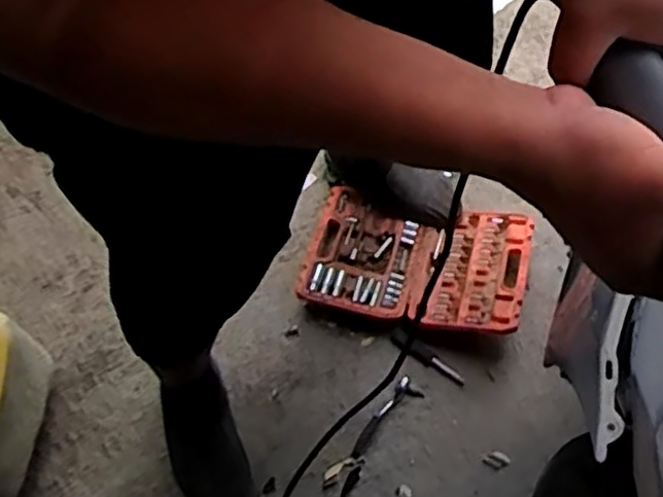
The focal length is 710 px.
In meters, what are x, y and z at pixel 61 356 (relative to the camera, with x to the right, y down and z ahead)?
(-0.435, 0.178, 1.304)

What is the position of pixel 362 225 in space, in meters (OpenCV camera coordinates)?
(0.069, -0.044, 1.332)

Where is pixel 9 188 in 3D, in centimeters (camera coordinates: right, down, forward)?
(-59.7, -11.9, 149.8)

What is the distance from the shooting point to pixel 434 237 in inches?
51.66

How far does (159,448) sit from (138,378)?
13.3cm

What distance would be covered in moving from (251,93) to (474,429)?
94.9cm

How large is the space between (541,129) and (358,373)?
966 millimetres

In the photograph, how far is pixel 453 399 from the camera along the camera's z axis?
3.954 ft

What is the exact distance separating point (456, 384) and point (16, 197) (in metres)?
0.915

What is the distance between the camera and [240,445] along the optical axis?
3.944 ft

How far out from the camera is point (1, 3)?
336 millimetres

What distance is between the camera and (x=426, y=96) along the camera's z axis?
0.344 meters

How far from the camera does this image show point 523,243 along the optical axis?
125.8cm

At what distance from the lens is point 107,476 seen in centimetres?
120.2

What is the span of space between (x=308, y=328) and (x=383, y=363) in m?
0.150

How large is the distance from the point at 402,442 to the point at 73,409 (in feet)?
1.776

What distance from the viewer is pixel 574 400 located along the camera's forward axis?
3.924 feet

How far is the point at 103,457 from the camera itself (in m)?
1.217
